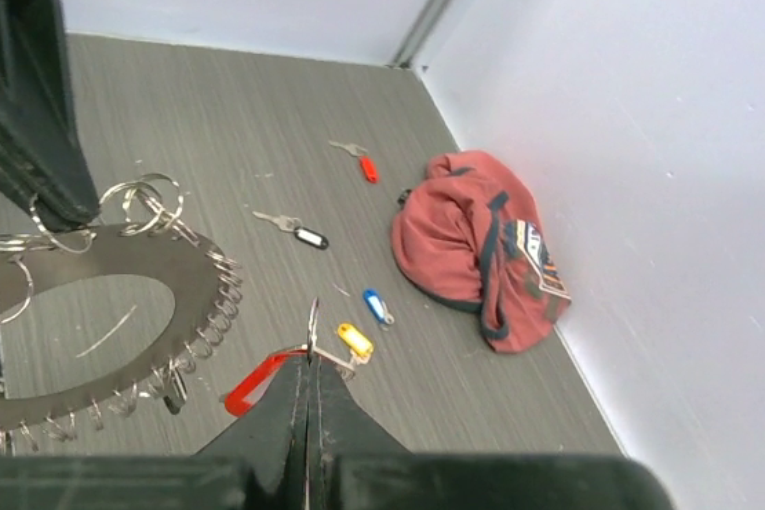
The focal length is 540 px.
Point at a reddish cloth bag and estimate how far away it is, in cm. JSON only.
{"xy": [469, 247], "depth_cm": 72.4}
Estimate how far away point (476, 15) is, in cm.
87.8
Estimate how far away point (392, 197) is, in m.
0.79
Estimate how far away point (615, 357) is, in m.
0.74
